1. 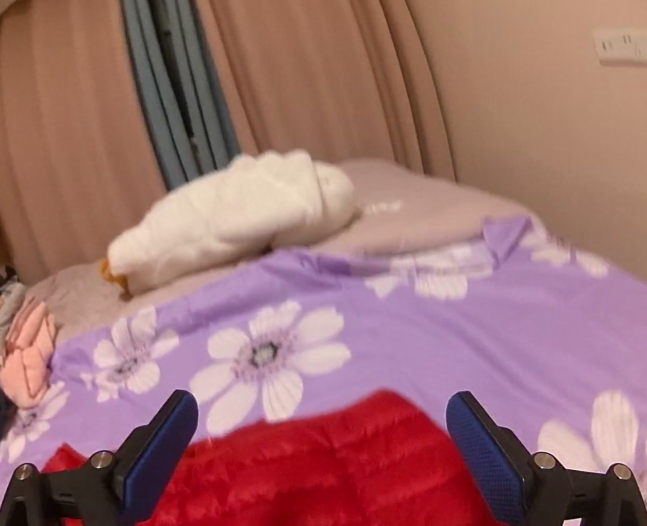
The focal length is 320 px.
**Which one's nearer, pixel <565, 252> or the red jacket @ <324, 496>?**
Of the two, pixel <565, 252> and the red jacket @ <324, 496>, the one nearest the camera is the red jacket @ <324, 496>.

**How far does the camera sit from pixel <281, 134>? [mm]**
In this image, the depth of pixel <281, 134> is roughly 1175 mm.

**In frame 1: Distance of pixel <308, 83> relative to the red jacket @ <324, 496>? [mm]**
The real-world distance between the red jacket @ <324, 496> and pixel <308, 83> is approximately 1299 mm.

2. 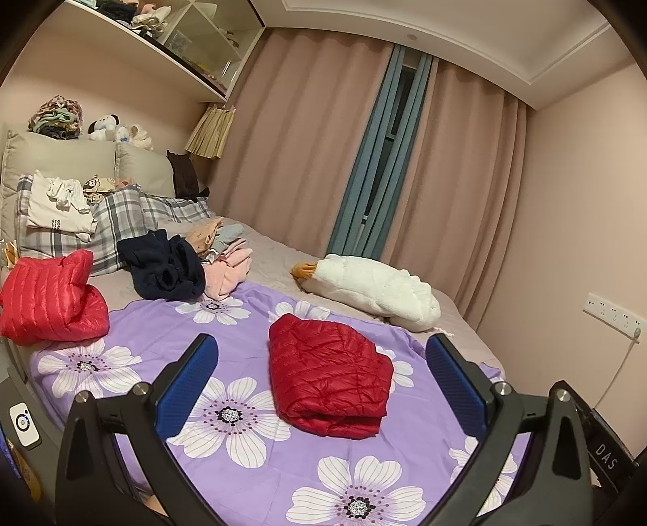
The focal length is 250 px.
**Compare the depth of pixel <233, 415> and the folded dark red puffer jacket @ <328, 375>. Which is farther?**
Of the pair pixel <233, 415> and the folded dark red puffer jacket @ <328, 375>, the one farther out is the folded dark red puffer jacket @ <328, 375>.

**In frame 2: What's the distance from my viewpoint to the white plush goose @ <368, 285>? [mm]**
Along the camera's viewing axis, the white plush goose @ <368, 285> is 883 mm out.

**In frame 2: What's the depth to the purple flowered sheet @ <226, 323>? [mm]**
The distance between the lens and the purple flowered sheet @ <226, 323> is 667 mm.

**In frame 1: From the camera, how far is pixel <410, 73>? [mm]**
The camera is separated from pixel <410, 73> by 1160 mm.

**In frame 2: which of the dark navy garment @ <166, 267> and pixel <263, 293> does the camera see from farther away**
Comparing how far the dark navy garment @ <166, 267> and pixel <263, 293> are from the camera, the farther is pixel <263, 293>.

